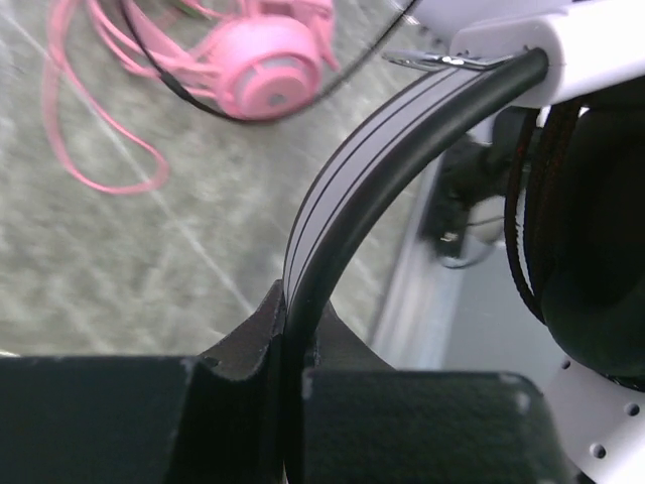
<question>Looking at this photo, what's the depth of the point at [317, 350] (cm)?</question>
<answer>~8.3 cm</answer>
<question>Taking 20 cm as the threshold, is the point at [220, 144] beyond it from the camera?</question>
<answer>yes</answer>
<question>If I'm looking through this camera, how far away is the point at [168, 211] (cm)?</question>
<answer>~33.9 cm</answer>
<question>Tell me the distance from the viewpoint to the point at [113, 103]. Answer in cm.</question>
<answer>~33.8 cm</answer>
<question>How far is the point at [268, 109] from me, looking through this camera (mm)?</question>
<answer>~363 mm</answer>
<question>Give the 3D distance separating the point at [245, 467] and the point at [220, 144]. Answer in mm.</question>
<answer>~356 mm</answer>
